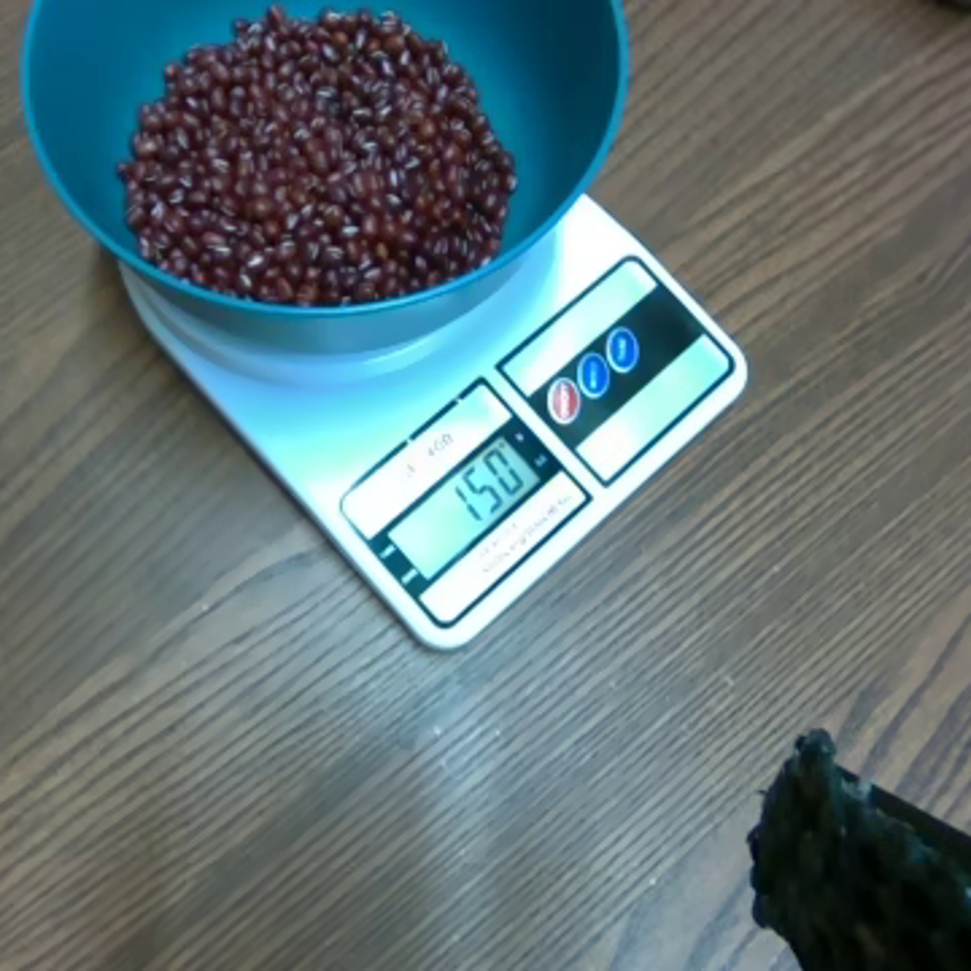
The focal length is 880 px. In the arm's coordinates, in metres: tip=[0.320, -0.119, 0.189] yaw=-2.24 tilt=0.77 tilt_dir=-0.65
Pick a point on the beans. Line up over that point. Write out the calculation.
Beans: at (316, 149)
Going straight down, the gripper lands at: (370, 784)
Error right in the image ≈ -0.018 m
Error up in the image ≈ 0.196 m
Image right, in the arm's axes = (cos(yaw), sin(yaw)) = (cos(-2.24), sin(-2.24)) = (-0.620, -0.784)
Image up, in the arm's axes = (-sin(yaw), cos(yaw)) = (0.784, -0.620)
Move = error right × image right + error up × image up = -0.018 × (-0.620, -0.784) + 0.196 × (0.784, -0.620) = (0.165, -0.107) m
New position = tip + move = (0.320, -0.119) + (0.165, -0.107) = (0.485, -0.226) m
Distance to move = √(0.165² + (-0.107)²) = 0.197 m
Lined up to begin with (within 0.02 m)? 0.197 ≥ 0.02, so no
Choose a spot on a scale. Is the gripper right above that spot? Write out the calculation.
Scale: at (535, 430)
Going straight down, the gripper lands at: (370, 784)
Error right in the image ≈ 0.055 m
Error up in the image ≈ 0.115 m
Image right, in the arm's axes = (cos(yaw), sin(yaw)) = (cos(-2.24), sin(-2.24)) = (-0.620, -0.784)
Image up, in the arm's axes = (-sin(yaw), cos(yaw)) = (0.784, -0.620)
Move = error right × image right + error up × image up = 0.055 × (-0.620, -0.784) + 0.115 × (0.784, -0.620) = (0.056, -0.114) m
New position = tip + move = (0.320, -0.119) + (0.056, -0.114) = (0.376, -0.233) m
Distance to move = √(0.056² + (-0.114)²) = 0.127 m
Lined up (within 0.02 m)? 0.127 ≥ 0.02, so no
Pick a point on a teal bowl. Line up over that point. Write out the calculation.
Teal bowl: at (578, 79)
Going straight down, the gripper lands at: (370, 784)
Error right in the image ≈ 0.062 m
Error up in the image ≈ 0.202 m
Image right, in the arm's axes = (cos(yaw), sin(yaw)) = (cos(-2.24), sin(-2.24)) = (-0.620, -0.784)
Image up, in the arm's axes = (-sin(yaw), cos(yaw)) = (0.784, -0.620)
Move = error right × image right + error up × image up = 0.062 × (-0.620, -0.784) + 0.202 × (0.784, -0.620) = (0.120, -0.174) m
New position = tip + move = (0.320, -0.119) + (0.120, -0.174) = (0.440, -0.293) m
Distance to move = √(0.120² + (-0.174)²) = 0.211 m
Lined up to begin with (within 0.02 m)? 0.211 ≥ 0.02, so no
